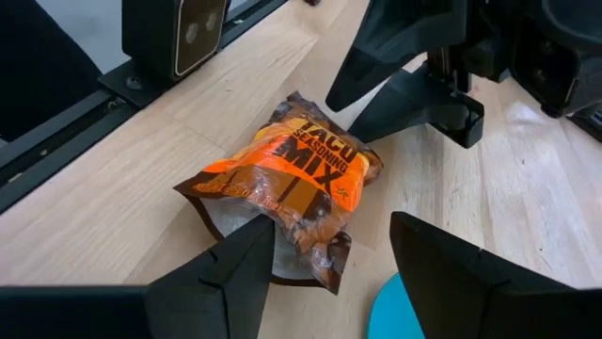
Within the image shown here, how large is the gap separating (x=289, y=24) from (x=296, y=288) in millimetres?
215

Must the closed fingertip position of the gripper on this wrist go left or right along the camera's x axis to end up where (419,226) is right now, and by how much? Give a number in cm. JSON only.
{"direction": "right", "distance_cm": 2.4}

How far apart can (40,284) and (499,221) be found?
0.28 m

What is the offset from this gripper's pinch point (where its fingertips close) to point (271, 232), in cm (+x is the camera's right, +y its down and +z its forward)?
(-2.0, 0.1, -1.4)

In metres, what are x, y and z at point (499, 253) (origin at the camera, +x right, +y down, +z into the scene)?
(0.140, 0.060, 0.214)

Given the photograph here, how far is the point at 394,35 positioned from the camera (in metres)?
0.15

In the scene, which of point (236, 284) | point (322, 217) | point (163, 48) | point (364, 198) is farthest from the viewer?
point (364, 198)

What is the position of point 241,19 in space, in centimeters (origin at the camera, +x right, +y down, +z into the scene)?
(-4.7, -11.5, 23.0)

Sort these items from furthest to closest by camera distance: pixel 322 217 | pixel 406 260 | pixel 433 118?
pixel 433 118, pixel 322 217, pixel 406 260

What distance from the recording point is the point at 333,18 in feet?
1.00

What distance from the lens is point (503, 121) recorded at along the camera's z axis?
367mm

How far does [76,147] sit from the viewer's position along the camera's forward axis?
0.405 feet

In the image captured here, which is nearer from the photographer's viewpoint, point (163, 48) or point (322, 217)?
point (322, 217)

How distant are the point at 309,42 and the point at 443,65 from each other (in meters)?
0.11

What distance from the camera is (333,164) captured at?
0.13m

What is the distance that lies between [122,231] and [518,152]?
0.38m

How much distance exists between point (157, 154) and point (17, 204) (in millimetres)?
51

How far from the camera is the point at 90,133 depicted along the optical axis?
0.424 ft

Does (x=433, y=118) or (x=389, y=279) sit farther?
(x=433, y=118)

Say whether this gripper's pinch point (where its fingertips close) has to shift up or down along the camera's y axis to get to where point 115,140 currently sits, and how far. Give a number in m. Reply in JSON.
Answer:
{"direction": "up", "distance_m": 0.031}

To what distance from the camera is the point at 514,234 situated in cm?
23.8

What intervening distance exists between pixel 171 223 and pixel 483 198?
236 millimetres

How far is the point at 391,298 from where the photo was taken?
0.468 feet

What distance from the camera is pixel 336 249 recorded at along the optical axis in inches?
4.62

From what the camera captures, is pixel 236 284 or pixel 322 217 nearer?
pixel 236 284

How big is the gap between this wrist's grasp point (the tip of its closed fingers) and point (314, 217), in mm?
7

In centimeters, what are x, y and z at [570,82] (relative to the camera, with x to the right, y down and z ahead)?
(13.0, -4.3, 14.6)
